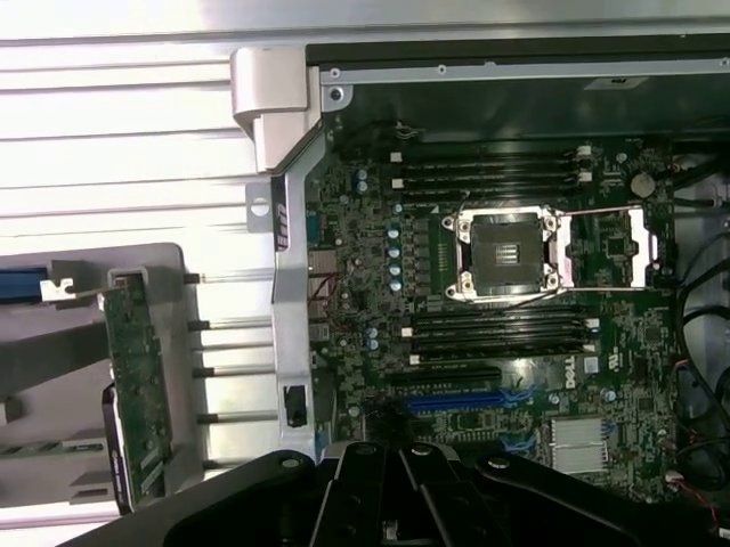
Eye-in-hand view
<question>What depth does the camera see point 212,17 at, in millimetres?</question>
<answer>Approx. 368 millimetres.</answer>
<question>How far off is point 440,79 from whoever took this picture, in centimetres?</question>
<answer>Approx. 20.8 centimetres.</answer>
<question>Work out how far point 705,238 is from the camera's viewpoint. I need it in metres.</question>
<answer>Approx. 0.374 metres.</answer>
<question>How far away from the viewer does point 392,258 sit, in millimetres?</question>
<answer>Approx. 358 millimetres.</answer>
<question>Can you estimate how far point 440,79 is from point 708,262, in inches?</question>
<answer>Approx. 12.3 inches.</answer>
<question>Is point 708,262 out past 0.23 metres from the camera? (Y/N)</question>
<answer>Y.</answer>
